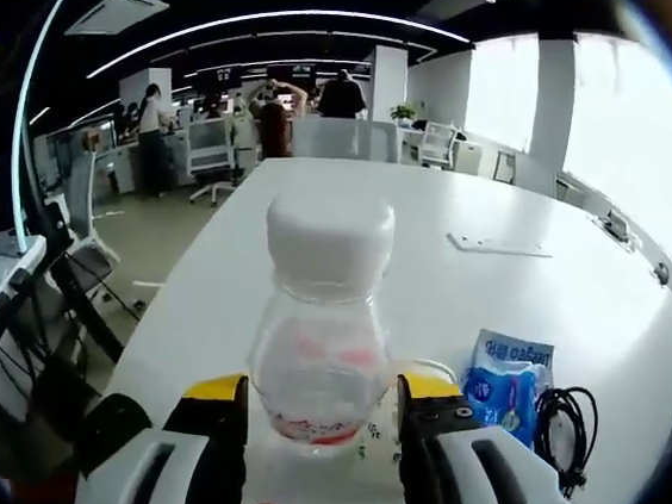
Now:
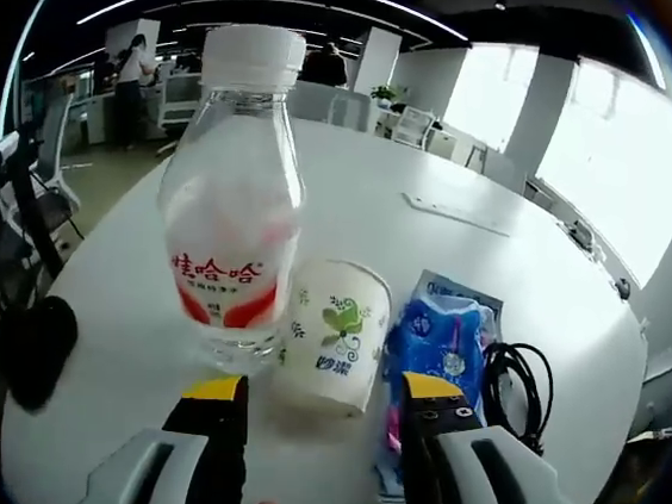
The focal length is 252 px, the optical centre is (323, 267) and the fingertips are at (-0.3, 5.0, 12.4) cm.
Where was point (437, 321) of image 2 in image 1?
[496, 382]
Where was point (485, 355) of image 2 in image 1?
[538, 404]
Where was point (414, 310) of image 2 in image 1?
[475, 378]
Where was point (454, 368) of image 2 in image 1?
[510, 424]
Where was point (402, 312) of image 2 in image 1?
[463, 379]
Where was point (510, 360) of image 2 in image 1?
[561, 404]
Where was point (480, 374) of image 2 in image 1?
[533, 425]
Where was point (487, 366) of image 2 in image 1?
[540, 414]
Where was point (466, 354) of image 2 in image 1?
[521, 410]
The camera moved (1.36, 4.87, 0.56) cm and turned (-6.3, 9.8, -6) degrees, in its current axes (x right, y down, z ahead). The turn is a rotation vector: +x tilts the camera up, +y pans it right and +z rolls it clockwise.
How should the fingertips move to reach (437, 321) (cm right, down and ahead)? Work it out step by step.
In image 1: (496, 382)
Lens distortion: too large to triangulate
Depth by eye ≈ 18.4 cm
Right of the camera ≈ 9.2 cm
Down from the camera ≈ 4.3 cm
Offset = (right, down, depth) − fingertips = (9.2, 4.3, 18.4) − (-0.3, 5.0, 12.4) = (9.5, -0.7, 6.0) cm
Between the fingers? no
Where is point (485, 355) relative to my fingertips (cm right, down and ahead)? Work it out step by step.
In image 1: (538, 404)
Lens distortion: too large to triangulate
Depth by eye ≈ 16.5 cm
Right of the camera ≈ 13.2 cm
Down from the camera ≈ 7.2 cm
Offset = (right, down, depth) − fingertips = (13.2, 7.2, 16.5) − (-0.3, 5.0, 12.4) = (13.5, 2.2, 4.1) cm
Between the fingers? no
